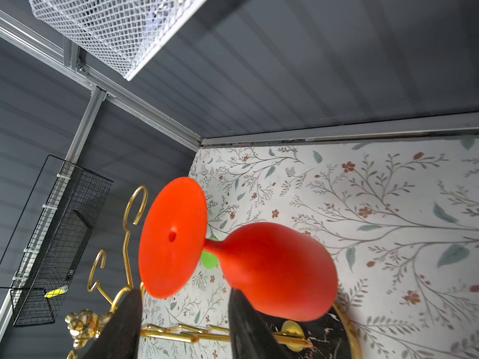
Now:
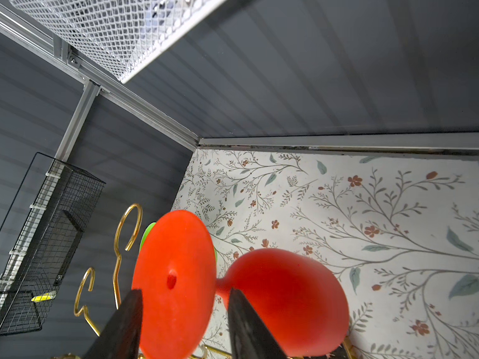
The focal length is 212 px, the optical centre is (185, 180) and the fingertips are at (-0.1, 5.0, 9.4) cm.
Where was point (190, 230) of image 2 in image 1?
[190, 194]
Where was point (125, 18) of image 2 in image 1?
[130, 19]
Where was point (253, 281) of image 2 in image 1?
[247, 245]
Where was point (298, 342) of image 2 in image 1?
[287, 301]
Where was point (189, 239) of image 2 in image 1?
[189, 201]
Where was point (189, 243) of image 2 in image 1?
[189, 204]
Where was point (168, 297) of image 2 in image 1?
[169, 248]
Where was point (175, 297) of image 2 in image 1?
[175, 248]
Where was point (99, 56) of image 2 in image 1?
[108, 55]
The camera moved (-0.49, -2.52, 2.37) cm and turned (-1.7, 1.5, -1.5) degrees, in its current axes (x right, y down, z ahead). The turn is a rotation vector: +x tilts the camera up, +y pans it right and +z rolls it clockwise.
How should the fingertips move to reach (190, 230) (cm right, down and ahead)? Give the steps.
Match in image 1: (190, 194)
Lens distortion: small
Without the rotation = (190, 194) rotated by (1.7, -1.5, 1.5) degrees = (184, 188)
Disparity in y = 188 − 230 = -42 px
Pixels from centre = 188 − 180 = 8 px
Depth = (focal length × move down − pixels from centre × move ahead) ÷ disparity = (212 × (-2.52) − 8 × 2.37) ÷ (-42) = (-534.24 − 18.96) ÷ (-42) = -553.2 ÷ (-42) = 13.2 cm
Right of the camera ≈ 0.3 cm
Down from the camera ≈ 2.9 cm
Offset = (right, down, depth) − fingertips = (0.3, 2.9, 13.2) − (-0.1, 5.0, 9.4) = (0.4, -2.1, 3.8) cm
Is that point where the fingertips would close? no
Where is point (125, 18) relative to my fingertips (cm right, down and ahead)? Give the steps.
Match in image 1: (130, 19)
Lens distortion: small, but non-square pixels can throw off triangulation
Estimated depth ≈ 15.4 cm
Right of the camera ≈ -4.3 cm
Down from the camera ≈ -11.1 cm
Offset = (right, down, depth) − fingertips = (-4.3, -11.1, 15.4) − (-0.1, 5.0, 9.4) = (-4.2, -16.1, 6.0) cm
Is that point where the fingertips would close? no
